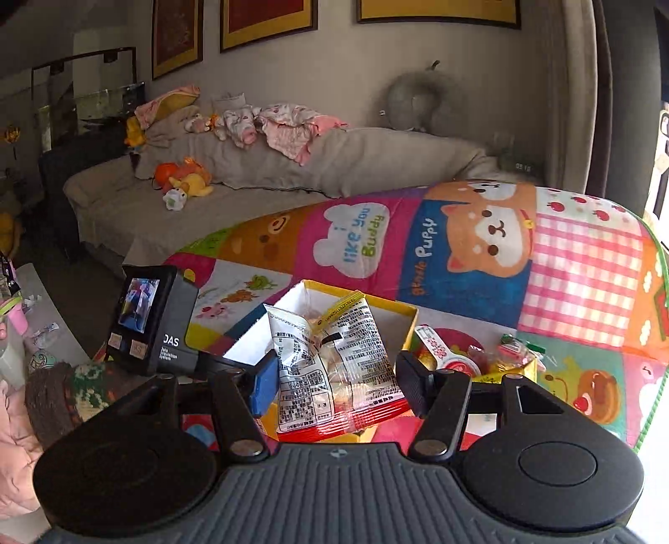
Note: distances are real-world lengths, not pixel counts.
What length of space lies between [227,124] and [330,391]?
152.6 cm

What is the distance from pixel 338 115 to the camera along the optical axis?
1.286m

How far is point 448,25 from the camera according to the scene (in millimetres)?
879

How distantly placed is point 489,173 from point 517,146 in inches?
12.83

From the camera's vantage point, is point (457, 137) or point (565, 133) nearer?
point (565, 133)

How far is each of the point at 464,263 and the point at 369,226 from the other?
0.171 meters

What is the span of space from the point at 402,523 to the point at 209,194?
1.570 m

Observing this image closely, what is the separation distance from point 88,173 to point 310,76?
1.652 meters

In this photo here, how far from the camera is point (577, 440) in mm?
48

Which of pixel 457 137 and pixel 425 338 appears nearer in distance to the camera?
pixel 425 338

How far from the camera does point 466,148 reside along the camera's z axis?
0.931 meters

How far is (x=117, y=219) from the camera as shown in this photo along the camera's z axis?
4.003 feet

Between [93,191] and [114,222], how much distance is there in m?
0.763

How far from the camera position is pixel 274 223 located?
61.9 centimetres

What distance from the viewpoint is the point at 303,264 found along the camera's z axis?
0.569 meters

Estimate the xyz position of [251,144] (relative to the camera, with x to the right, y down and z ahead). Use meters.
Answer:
(-0.413, -0.653, 1.331)

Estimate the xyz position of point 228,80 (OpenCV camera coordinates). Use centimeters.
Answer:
(-66.1, -121.3, 150.3)

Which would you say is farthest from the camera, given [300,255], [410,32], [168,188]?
[168,188]

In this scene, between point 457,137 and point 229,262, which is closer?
point 229,262

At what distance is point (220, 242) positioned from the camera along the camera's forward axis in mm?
672

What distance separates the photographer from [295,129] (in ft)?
3.916

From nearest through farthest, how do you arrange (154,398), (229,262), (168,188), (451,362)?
(154,398) → (451,362) → (229,262) → (168,188)

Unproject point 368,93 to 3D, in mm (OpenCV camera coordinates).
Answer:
(132, -828, 1180)
